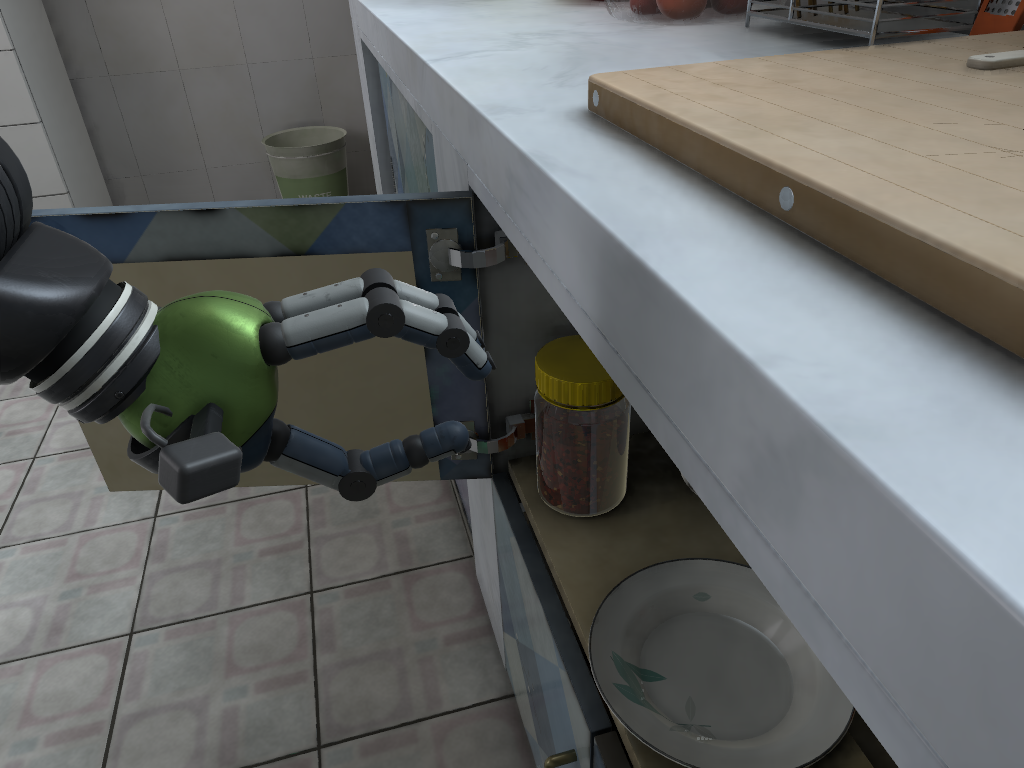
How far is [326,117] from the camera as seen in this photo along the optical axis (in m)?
2.619

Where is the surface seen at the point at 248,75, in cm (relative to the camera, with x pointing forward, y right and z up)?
(248.6, -89.6, 104.9)

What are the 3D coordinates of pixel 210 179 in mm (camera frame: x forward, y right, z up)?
(2624, -1082, 734)

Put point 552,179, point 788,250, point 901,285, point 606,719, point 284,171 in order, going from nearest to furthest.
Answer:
point 901,285 → point 788,250 → point 552,179 → point 606,719 → point 284,171

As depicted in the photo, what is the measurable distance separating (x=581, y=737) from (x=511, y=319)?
39.1 cm

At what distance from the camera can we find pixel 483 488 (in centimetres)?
92.7

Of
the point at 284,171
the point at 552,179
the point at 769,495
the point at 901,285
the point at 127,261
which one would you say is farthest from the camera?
the point at 284,171

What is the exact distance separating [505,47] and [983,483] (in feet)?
2.553

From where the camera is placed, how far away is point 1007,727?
6.36 inches

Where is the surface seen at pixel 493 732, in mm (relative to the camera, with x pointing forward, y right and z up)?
(965, -24, -460)

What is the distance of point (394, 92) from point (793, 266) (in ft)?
3.286

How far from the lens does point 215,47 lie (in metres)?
2.419

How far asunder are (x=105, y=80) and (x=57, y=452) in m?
1.467

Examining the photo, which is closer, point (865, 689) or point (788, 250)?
point (865, 689)

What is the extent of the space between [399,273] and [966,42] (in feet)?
1.678

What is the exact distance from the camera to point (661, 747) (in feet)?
1.693

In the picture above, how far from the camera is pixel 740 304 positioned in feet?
0.906

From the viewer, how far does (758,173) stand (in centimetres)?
35.3

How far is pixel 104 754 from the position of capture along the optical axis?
0.964 m

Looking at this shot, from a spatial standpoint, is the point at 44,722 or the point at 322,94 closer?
the point at 44,722

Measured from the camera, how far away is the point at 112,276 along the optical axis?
0.689 metres

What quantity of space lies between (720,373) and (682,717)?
0.398m

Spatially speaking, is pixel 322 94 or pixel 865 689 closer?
pixel 865 689
